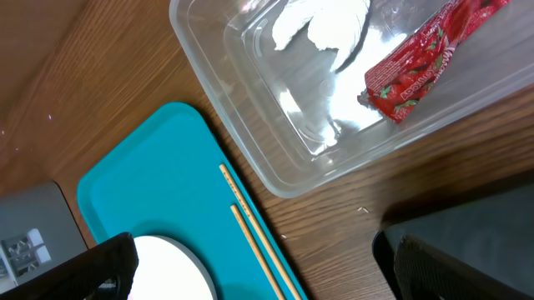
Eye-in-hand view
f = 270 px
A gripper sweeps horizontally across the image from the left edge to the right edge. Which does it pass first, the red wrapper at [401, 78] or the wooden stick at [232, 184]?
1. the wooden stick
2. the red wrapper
1
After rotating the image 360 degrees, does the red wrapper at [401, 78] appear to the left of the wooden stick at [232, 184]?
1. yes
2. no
2
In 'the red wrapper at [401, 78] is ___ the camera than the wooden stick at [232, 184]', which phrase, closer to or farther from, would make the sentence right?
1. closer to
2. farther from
1
